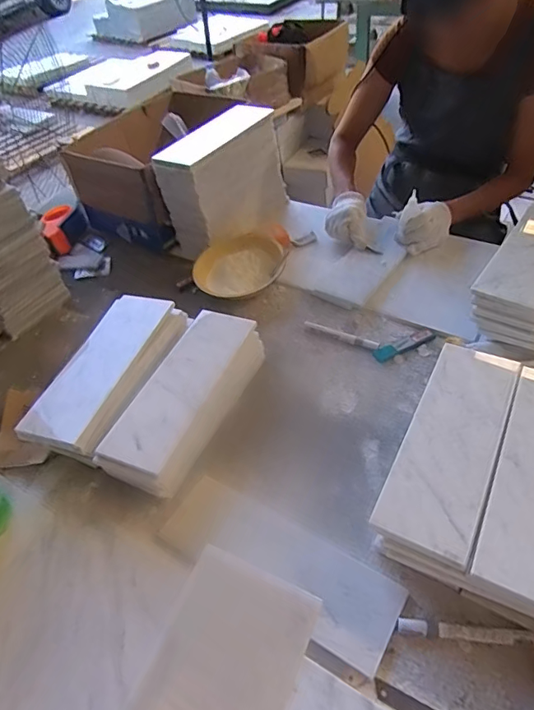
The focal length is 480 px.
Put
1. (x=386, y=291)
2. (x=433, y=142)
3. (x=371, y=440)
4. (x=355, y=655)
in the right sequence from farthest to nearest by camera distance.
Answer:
(x=433, y=142) → (x=386, y=291) → (x=371, y=440) → (x=355, y=655)

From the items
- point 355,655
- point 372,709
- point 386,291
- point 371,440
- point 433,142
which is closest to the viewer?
point 372,709

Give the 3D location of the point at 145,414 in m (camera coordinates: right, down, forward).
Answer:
(-0.171, 0.083, 0.680)

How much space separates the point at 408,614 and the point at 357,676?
0.085 metres

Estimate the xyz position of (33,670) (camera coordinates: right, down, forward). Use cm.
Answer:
(-26.0, 35.2, 54.0)

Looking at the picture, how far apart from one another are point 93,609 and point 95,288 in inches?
26.73

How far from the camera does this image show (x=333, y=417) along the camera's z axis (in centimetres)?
75.7

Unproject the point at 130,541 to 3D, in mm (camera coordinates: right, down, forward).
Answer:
(-180, 246, 639)

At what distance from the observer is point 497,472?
1.838 ft

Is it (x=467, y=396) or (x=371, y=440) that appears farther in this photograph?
(x=371, y=440)

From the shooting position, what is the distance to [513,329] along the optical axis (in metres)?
0.738

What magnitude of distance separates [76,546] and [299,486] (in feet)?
0.998

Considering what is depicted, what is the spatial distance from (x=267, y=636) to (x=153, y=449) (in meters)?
0.347

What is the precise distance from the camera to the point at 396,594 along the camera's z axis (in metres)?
0.555

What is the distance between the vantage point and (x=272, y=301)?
95.9cm

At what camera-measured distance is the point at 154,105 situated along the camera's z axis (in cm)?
122.9

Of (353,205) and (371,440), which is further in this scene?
(353,205)

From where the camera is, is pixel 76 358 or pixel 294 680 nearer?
pixel 294 680

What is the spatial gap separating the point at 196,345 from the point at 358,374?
0.273 meters

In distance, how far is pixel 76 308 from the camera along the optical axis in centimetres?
102.4

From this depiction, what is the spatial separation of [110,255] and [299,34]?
5.117ft

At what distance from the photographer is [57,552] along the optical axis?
0.633 metres

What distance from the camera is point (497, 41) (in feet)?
3.126
